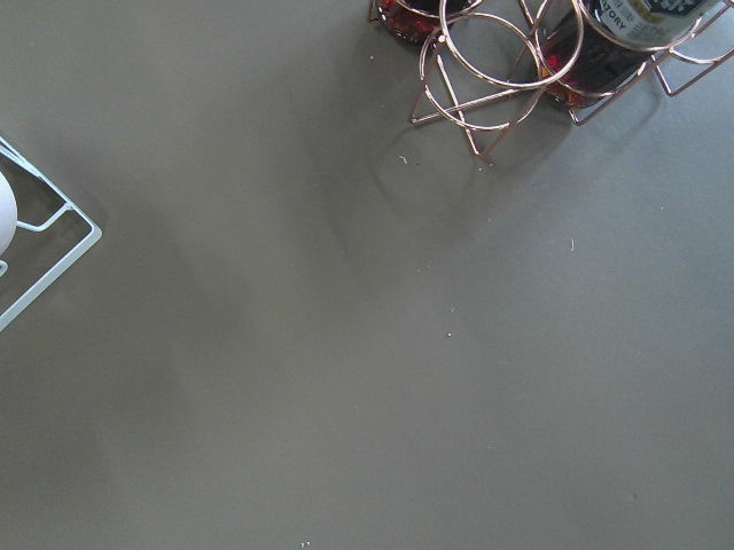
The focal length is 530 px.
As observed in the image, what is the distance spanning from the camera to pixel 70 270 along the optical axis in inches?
14.70

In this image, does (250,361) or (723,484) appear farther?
(723,484)

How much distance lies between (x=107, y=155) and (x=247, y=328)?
163 mm

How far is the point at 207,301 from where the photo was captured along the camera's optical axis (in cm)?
38.0

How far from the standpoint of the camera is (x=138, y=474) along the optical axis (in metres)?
0.358

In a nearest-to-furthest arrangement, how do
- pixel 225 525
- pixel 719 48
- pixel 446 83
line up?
pixel 225 525
pixel 446 83
pixel 719 48

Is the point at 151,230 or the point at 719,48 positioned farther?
the point at 719,48

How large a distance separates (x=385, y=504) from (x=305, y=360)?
0.115 m

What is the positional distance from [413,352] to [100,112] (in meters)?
0.290

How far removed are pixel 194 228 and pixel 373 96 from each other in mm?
171

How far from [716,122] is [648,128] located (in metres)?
0.064

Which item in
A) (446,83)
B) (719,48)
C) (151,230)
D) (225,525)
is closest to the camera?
(225,525)

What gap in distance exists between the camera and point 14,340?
14.26 inches

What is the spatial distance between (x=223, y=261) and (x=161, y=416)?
0.376 feet

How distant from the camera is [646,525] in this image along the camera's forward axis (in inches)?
15.37

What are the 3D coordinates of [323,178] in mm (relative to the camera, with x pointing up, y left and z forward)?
(76, 33, 403)

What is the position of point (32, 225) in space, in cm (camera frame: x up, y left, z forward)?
(3.7, 23.5, 37.4)

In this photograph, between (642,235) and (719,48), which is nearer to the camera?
(642,235)

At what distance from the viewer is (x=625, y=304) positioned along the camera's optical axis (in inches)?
16.33

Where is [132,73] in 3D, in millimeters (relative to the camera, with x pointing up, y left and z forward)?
(153, 176, 399)

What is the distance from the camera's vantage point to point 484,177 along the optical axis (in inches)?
16.44

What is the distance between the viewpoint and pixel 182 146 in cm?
39.5

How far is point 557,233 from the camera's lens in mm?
417
